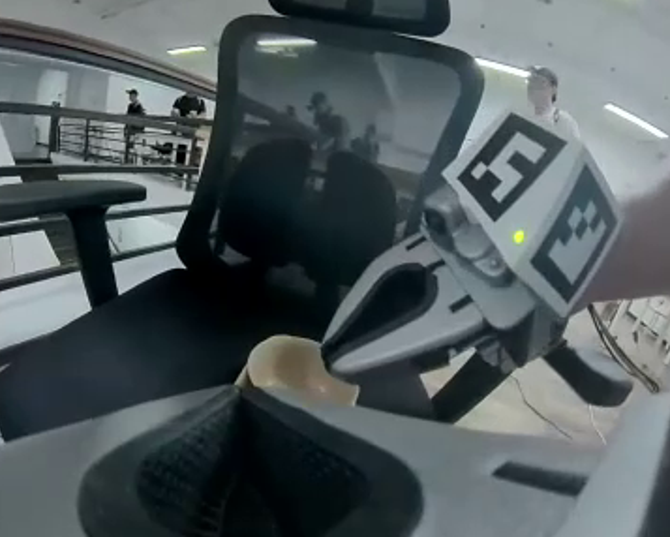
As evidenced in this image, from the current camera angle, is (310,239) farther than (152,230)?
No

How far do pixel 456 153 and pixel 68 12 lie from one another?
7113 millimetres

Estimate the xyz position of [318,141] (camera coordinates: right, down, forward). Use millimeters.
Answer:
(-22, -229, 490)

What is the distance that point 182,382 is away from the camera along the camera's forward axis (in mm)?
275

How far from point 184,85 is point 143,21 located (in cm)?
616.4

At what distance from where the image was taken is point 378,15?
469 millimetres

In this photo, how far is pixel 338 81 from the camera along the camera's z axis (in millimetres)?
476

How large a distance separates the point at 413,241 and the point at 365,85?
1.350 feet

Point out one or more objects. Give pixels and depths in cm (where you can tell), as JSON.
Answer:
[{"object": "dish", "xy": [280, 365]}, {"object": "black office chair", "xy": [119, 331], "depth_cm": 28.1}]

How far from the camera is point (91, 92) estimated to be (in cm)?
386.6

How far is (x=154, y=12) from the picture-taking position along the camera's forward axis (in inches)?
137.20

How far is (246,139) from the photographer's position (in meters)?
0.475

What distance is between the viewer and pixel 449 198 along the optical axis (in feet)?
0.571

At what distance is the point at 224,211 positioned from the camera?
49.4 cm

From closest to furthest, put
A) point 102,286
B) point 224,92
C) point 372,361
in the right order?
point 372,361
point 102,286
point 224,92

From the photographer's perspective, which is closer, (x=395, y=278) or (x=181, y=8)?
(x=395, y=278)

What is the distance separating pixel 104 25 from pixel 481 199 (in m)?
7.541

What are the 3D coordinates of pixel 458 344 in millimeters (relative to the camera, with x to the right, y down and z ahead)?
(70, 42, 161)
